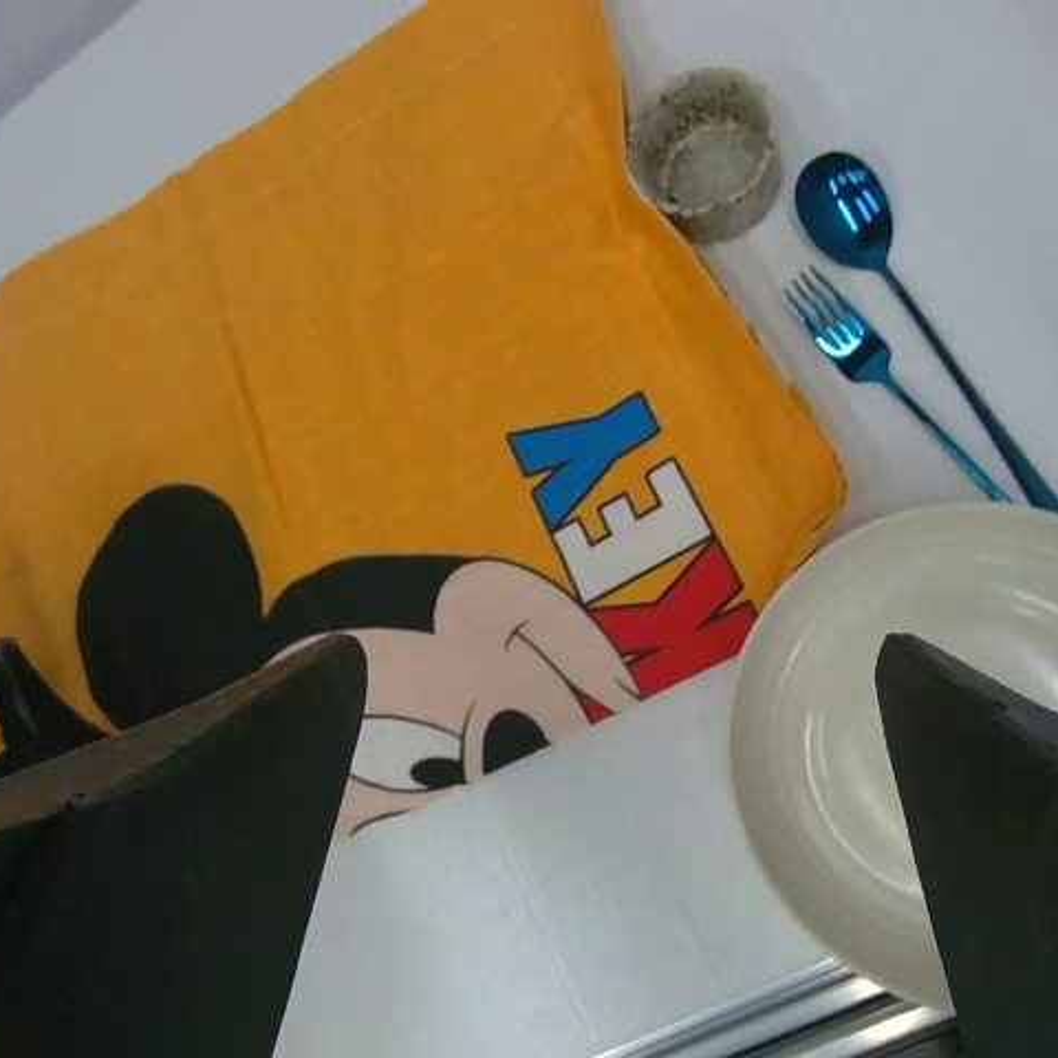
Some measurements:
Prompt: What's the minimum gripper opening that fits around the speckled cup (centimetres)? No need to be exact. Digits only.
Response: 7

Prompt: please estimate depth for the speckled cup
Measure in centimetres. No need to be exact. Digits only.
Response: 42

Prompt: what's the real distance the speckled cup seen at x=706, y=159 to the shiny blue metal fork seen at x=832, y=320
Measure in centimetres. No need to be exact. Digits only.
Response: 11

Prompt: Depth estimate for the plate, please. Measure in centimetres. No need to be exact. Digits only.
Response: 36

